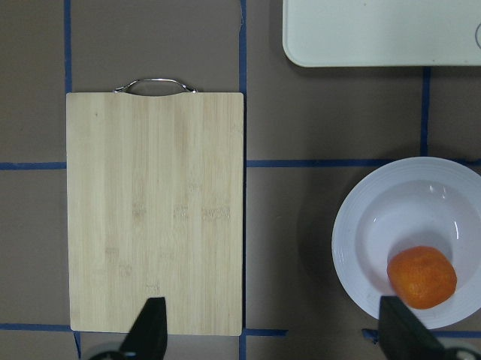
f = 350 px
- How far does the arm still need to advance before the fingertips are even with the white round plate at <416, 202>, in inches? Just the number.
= 11.6
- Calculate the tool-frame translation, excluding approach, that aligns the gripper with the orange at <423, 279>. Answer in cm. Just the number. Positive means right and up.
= (19.6, -8.1)
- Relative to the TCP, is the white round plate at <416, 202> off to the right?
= yes
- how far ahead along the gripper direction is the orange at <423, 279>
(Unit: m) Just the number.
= 0.232
